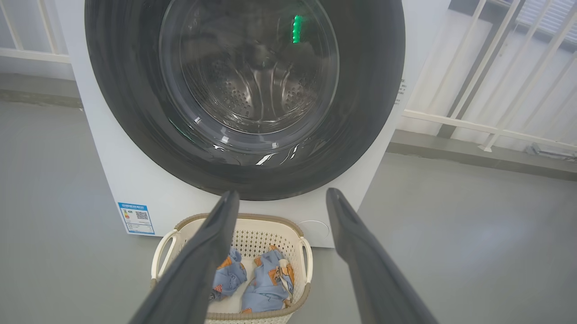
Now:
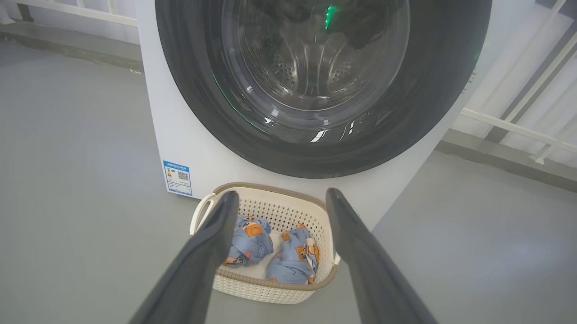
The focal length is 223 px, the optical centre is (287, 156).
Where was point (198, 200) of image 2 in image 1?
[160, 238]
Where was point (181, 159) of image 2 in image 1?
[137, 199]
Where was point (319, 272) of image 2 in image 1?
[295, 292]
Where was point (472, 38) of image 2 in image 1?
[393, 54]
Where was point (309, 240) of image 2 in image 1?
[282, 261]
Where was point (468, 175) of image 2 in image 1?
[426, 171]
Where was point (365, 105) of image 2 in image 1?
[314, 123]
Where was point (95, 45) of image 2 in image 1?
[39, 86]
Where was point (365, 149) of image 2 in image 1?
[320, 164]
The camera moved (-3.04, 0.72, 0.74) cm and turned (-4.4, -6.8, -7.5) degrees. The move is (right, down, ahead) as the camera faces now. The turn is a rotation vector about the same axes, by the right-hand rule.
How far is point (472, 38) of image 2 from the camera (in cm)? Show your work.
Same point in image 1: (393, 54)
Lens distortion: too large to triangulate
Depth by eye ≈ 26.8 cm
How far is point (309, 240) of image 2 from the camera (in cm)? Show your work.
Same point in image 1: (282, 261)
Lens distortion: small
With the camera's turn undone = (282, 261) rotated by (4.4, 6.8, 7.5) degrees = (296, 241)
Disparity in x = 296 - 309 = -13 px
Pixels from centre = 296 - 287 = 9 px
Depth = (focal length · move right - pixels from centre · move ahead) / disparity = (223 · (-3.04) - 9 · 0.74) / (-13) = (-677.92 - 6.66) / (-13) = -684.58 / (-13) = 52.7 cm
